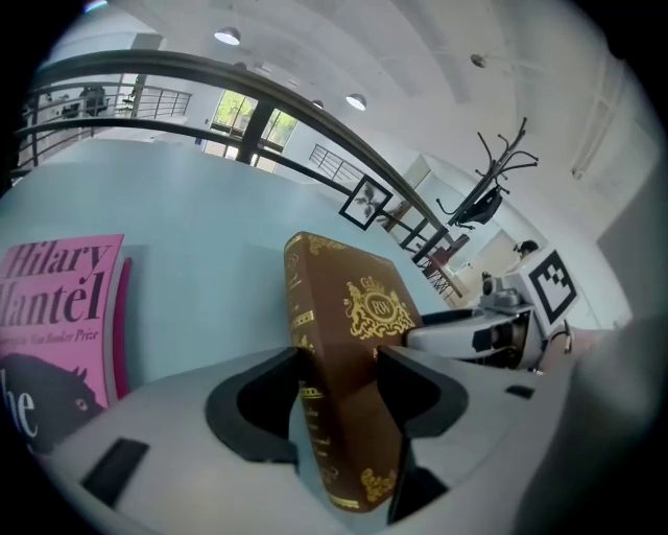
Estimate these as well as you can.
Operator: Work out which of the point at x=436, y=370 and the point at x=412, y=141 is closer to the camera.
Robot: point at x=436, y=370
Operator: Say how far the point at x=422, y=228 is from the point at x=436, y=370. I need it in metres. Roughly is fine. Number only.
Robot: 1.5
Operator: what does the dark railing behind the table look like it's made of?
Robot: It looks like painted metal.
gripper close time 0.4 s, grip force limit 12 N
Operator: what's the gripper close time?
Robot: The gripper close time is 0.4 s.
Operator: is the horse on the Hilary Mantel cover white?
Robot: no, it's dark, nearly black
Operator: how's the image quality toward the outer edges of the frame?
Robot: dark and blurry at the edges
